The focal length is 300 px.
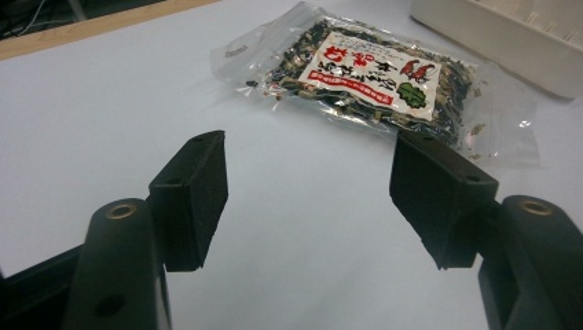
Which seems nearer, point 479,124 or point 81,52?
point 479,124

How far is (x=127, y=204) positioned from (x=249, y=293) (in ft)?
0.38

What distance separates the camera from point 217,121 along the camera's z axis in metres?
0.25

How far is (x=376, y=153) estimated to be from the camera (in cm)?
24.2

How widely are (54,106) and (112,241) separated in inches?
9.89

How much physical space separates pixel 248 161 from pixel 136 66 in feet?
0.52

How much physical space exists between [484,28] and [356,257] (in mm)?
297

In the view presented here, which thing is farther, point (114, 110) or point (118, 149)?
point (114, 110)

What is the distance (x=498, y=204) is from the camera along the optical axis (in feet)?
0.25

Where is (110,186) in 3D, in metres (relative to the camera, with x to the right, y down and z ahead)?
(-0.124, 0.015, 0.205)

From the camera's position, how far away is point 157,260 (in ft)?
0.20

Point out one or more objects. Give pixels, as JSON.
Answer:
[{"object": "clear packet", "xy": [371, 83]}]

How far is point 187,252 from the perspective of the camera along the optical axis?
7.8 cm

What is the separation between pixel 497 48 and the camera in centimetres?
32.1

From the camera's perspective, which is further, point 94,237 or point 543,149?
point 543,149

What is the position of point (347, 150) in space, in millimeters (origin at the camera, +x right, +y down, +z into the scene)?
(46, -11, 241)

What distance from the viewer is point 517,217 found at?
0.221 feet

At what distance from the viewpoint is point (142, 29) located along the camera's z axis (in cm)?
32.5
